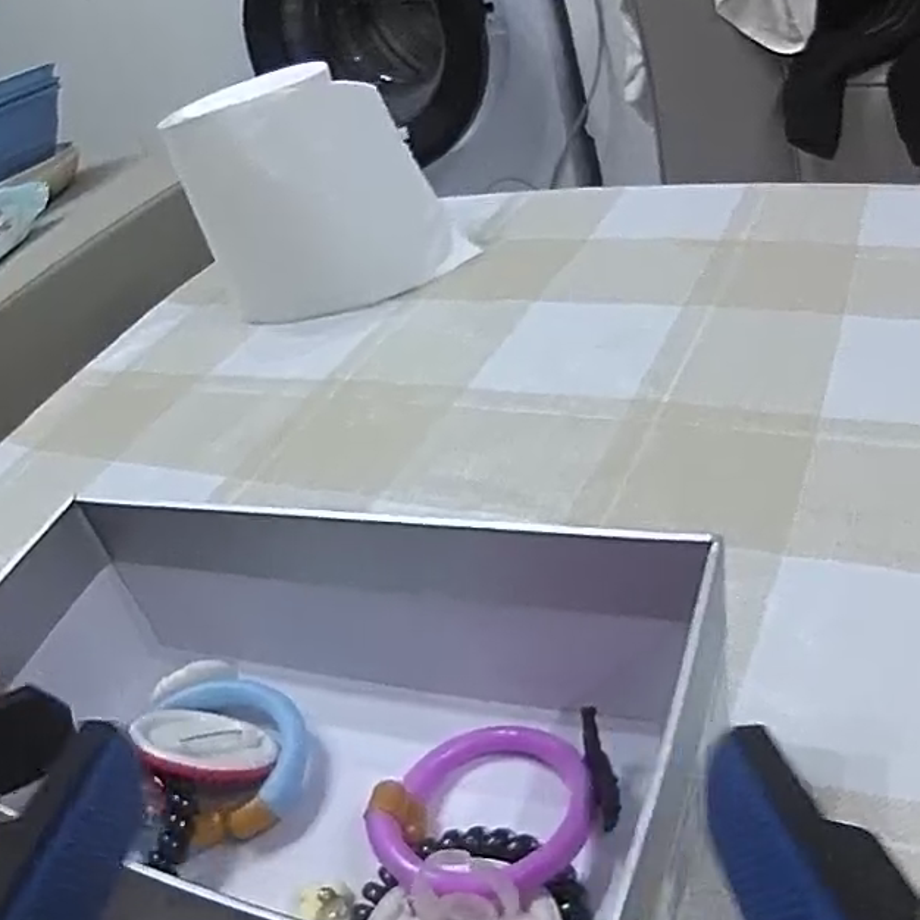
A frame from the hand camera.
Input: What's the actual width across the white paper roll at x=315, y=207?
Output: 11.8 centimeters
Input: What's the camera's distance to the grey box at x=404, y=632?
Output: 22.5 centimeters
